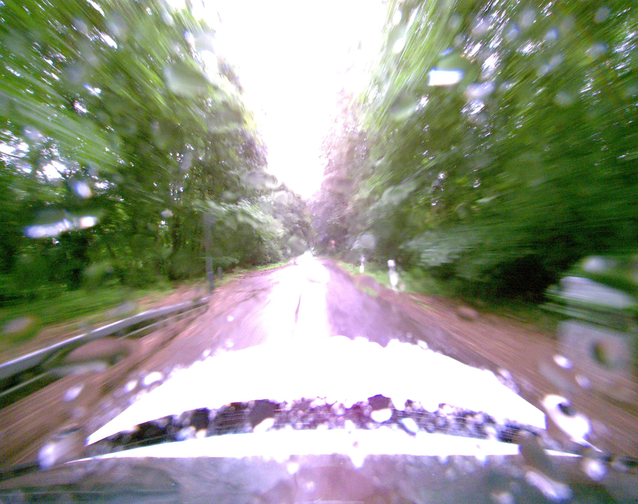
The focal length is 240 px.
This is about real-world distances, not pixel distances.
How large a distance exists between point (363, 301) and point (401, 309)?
126 cm

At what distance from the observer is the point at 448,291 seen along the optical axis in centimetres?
776

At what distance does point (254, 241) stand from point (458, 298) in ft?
81.0

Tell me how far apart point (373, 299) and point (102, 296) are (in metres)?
8.08

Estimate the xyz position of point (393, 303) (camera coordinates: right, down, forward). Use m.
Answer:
(2.00, 1.50, 6.81)

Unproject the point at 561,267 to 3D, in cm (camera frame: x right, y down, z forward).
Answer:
(802, 57, 806)

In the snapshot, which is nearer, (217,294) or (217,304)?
(217,304)

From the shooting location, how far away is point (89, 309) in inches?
256

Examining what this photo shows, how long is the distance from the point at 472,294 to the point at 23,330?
1129 centimetres

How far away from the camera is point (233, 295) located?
8998 mm

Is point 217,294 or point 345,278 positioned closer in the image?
point 217,294

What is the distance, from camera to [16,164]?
12.3 ft

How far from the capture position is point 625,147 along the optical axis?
3.53 m

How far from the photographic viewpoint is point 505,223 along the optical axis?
509cm

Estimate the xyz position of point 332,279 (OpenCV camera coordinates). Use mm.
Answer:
(469, 1579, 13050)

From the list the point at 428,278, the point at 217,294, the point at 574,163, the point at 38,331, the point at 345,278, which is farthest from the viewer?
the point at 345,278

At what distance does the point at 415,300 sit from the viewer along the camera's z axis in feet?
22.9

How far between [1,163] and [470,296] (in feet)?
35.3

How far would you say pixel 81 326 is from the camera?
5.20m

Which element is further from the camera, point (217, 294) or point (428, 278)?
point (428, 278)

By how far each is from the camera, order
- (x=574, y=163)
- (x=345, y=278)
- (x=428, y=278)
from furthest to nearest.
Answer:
(x=345, y=278) > (x=428, y=278) > (x=574, y=163)

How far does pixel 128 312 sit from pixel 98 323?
3.41 ft

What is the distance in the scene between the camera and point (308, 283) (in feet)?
38.6
